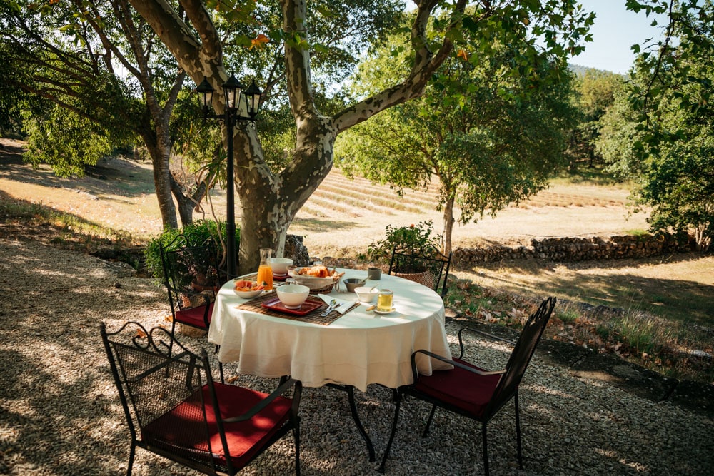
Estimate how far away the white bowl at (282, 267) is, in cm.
331.6
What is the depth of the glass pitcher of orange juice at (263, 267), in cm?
296.5
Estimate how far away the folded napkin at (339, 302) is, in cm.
272.2
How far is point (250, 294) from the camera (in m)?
2.695
